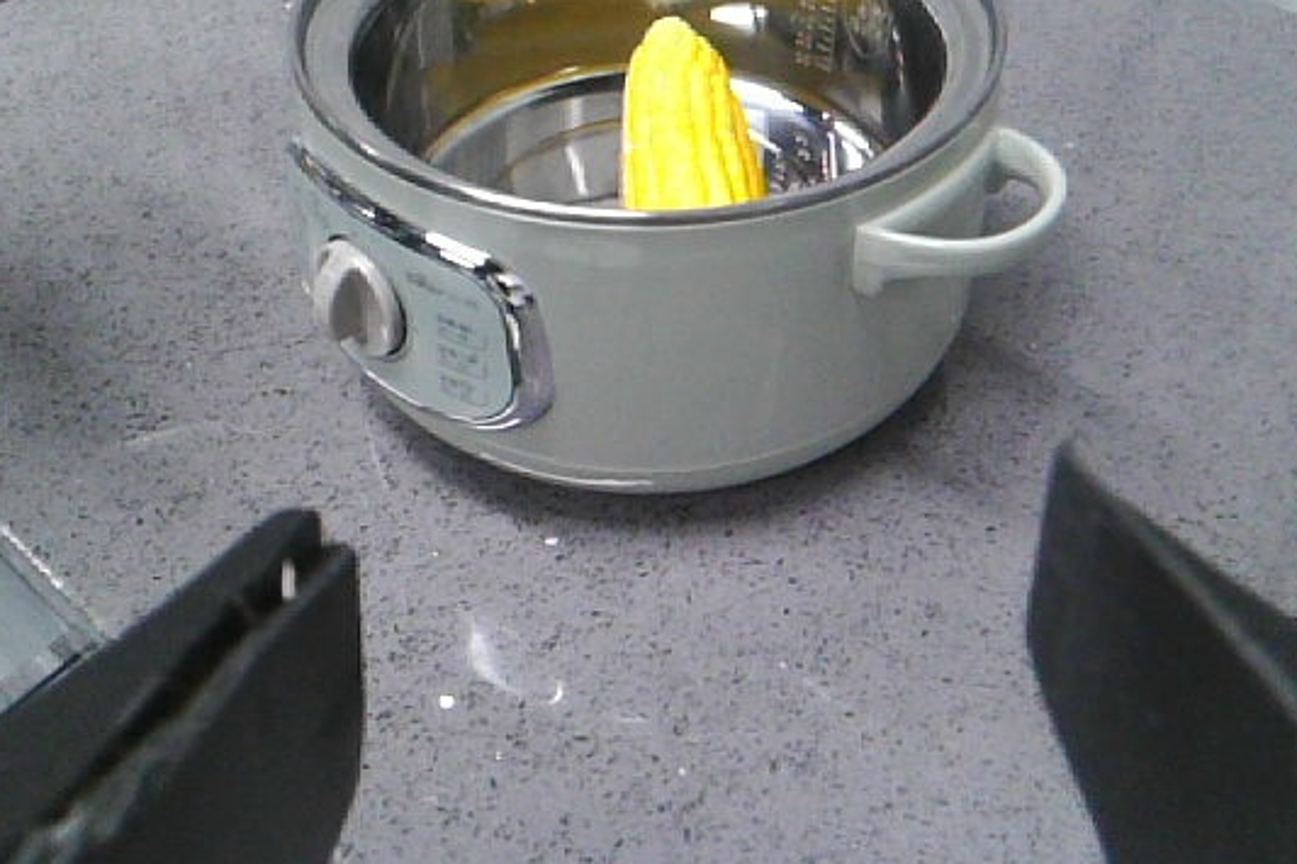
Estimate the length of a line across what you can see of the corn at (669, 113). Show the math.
Actual size ≈ 4.4 cm
Opposite edges: (624, 113), (743, 113)
Apparent size = 743 - 624 = 119 px
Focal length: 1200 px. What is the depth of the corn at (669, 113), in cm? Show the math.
Distance from the camera = focal length * actual size / apparent size = 1200 * 4.4 / 119 = 44.4 cm
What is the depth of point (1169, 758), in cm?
8.8
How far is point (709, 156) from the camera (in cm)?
41.3
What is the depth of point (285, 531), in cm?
10.5
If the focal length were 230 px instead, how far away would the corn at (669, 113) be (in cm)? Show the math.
Distance from the camera = focal length * actual size / apparent size = 230 * 4.4 / 119 = 8.5 cm
